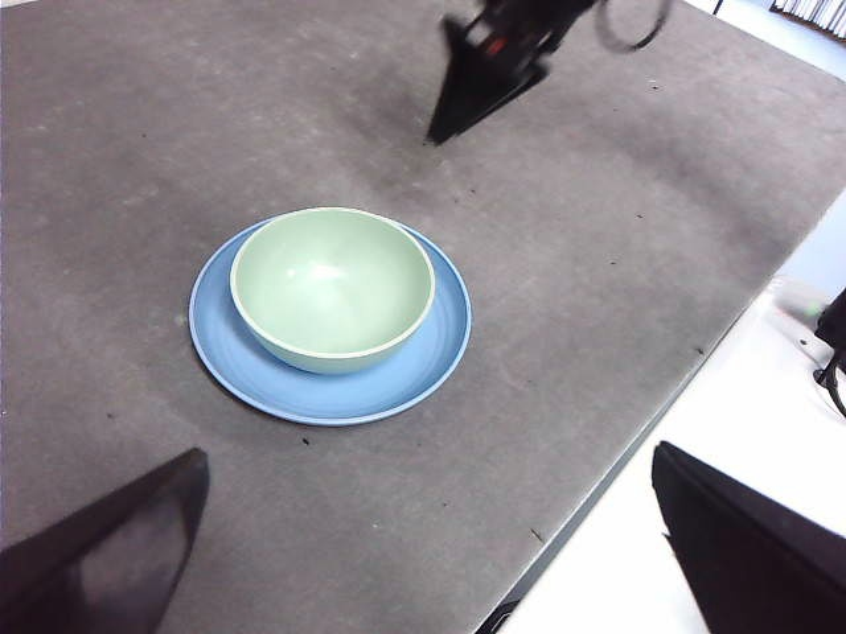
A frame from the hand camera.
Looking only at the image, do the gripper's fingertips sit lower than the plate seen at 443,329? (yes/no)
Yes.
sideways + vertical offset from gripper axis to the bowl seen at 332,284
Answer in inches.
Aligning the claw with the bowl seen at 332,284 in the gripper frame takes 3.1 inches to the left and 2.7 inches down.
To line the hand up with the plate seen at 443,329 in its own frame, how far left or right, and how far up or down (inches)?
It's 0.3 inches to the right and 3.8 inches down.
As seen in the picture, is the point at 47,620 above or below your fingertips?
In the picture, the point at 47,620 is below the fingertips.
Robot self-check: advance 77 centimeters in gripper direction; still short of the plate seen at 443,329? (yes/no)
No
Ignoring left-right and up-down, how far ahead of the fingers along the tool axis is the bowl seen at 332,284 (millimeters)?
About 344 millimeters, forward only.
